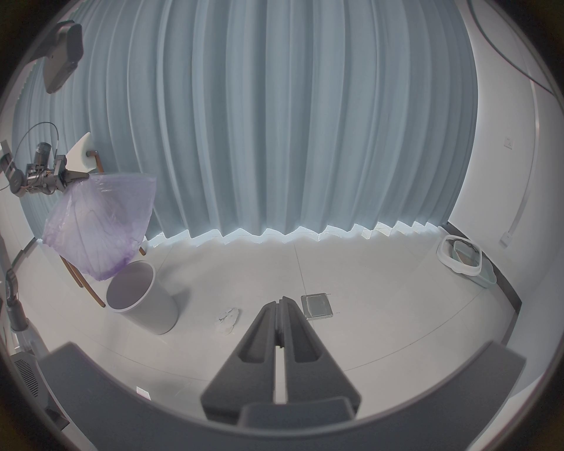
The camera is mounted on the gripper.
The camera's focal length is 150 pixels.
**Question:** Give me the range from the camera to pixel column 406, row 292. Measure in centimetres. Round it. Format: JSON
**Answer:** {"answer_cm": 57}

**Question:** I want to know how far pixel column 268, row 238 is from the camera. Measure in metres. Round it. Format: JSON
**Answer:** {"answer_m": 0.95}

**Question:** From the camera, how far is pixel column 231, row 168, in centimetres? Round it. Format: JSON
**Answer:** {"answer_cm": 76}

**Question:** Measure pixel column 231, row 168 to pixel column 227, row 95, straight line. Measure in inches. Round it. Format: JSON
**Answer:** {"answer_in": 15}

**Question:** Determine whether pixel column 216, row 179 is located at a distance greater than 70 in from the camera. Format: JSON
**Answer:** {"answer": false}

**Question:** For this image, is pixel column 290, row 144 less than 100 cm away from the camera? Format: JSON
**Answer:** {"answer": true}

